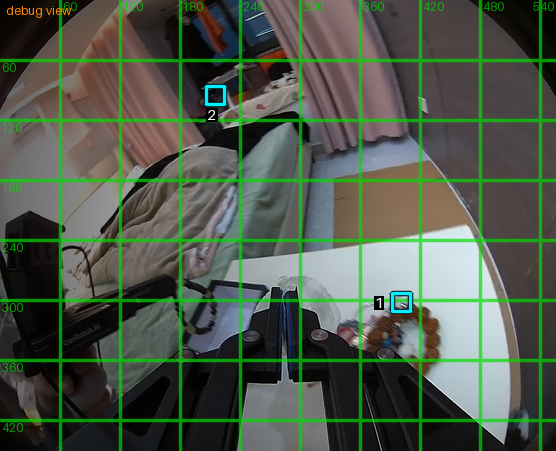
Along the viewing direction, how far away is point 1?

around 22.9 centimetres

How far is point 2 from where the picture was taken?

around 209.5 centimetres

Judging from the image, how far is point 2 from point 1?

around 278.7 centimetres

